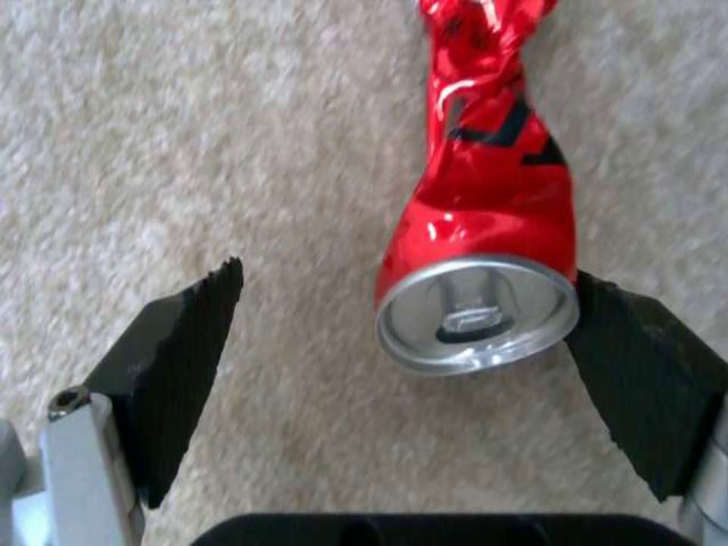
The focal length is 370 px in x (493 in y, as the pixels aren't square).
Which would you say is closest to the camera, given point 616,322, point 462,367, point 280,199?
point 616,322

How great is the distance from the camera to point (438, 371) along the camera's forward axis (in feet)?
0.381

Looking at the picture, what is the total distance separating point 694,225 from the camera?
0.133 metres

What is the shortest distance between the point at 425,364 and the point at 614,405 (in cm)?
5.0

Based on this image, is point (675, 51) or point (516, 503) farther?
point (675, 51)

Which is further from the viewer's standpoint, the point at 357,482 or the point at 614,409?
the point at 357,482

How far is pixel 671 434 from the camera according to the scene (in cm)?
7.7

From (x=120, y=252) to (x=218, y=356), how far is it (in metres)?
0.061

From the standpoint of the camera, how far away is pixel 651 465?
82 mm

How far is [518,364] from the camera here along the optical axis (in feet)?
0.415

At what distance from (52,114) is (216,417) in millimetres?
116

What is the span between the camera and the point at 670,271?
0.428 feet

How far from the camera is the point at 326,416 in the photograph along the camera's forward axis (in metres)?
0.124

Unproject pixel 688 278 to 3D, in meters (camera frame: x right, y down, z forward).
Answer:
(0.113, 0.002, 0.130)

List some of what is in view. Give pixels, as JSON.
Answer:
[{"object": "crushed red can", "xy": [486, 228]}]

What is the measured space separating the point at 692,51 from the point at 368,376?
0.157 m

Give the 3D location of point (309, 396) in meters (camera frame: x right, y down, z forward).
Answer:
(-0.020, 0.032, 0.126)

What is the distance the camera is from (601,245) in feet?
0.433
